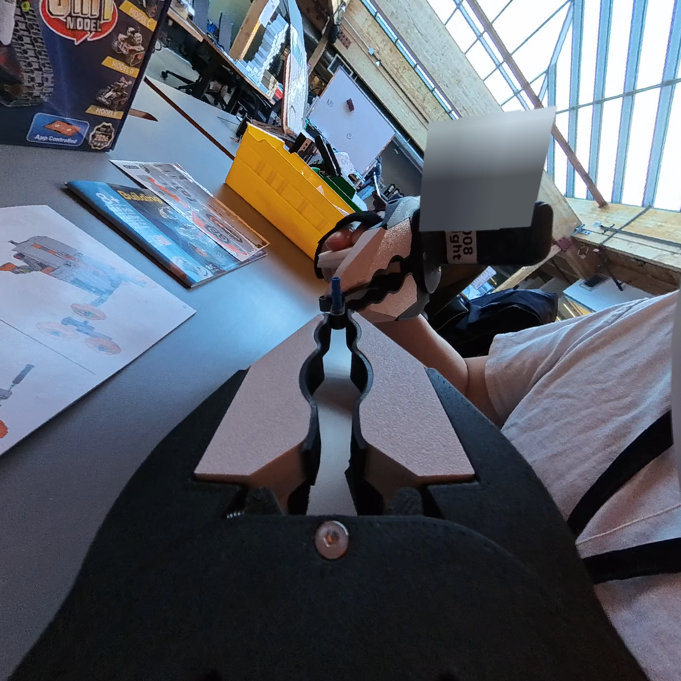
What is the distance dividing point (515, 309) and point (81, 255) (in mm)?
1141

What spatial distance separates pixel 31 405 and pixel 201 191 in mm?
384

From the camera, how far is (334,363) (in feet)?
1.16

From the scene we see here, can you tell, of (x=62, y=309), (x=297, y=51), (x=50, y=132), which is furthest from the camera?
(x=297, y=51)

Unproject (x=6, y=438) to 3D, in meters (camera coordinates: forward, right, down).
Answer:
(0.114, -0.133, 0.039)

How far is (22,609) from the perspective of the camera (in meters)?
0.10

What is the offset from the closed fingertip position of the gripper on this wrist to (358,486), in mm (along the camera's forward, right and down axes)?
(82, 15, 134)

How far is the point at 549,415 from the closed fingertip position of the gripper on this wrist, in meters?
0.27

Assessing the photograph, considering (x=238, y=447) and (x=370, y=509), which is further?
(x=370, y=509)

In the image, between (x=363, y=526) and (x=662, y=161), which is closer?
(x=363, y=526)

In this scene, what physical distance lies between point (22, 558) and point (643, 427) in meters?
0.38

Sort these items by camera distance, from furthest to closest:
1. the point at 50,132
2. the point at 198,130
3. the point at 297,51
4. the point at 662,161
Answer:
1. the point at 662,161
2. the point at 297,51
3. the point at 198,130
4. the point at 50,132

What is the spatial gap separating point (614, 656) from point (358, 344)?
86mm

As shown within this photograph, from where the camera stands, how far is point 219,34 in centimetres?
410.4

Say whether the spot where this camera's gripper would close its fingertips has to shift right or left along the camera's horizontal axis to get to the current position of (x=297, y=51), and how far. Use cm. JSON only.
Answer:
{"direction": "left", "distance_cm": 16.3}

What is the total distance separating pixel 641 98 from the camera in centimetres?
439.5

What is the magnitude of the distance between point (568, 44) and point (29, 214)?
7867mm

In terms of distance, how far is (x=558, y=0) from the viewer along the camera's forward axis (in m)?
4.56

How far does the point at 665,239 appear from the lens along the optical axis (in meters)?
4.38

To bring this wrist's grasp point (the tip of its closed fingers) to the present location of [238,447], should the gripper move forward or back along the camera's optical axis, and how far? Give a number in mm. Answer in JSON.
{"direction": "back", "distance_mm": 82}

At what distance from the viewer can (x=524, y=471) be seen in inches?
2.54

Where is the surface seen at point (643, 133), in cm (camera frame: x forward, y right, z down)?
(462.6, 490.8, -335.7)

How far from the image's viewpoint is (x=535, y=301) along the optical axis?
3.365 ft

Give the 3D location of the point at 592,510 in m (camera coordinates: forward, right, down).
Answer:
(0.215, 0.190, 0.128)

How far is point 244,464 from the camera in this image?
0.219 feet

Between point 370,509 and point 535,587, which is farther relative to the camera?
point 370,509

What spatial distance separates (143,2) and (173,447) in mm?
366
